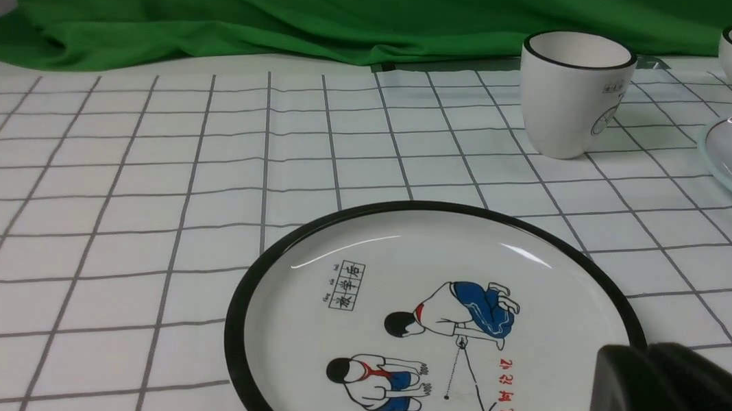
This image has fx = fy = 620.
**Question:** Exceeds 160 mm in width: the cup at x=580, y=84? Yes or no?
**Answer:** no

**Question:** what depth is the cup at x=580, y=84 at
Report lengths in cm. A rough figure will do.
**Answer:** 41 cm

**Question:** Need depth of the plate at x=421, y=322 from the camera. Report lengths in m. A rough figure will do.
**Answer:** 0.31 m

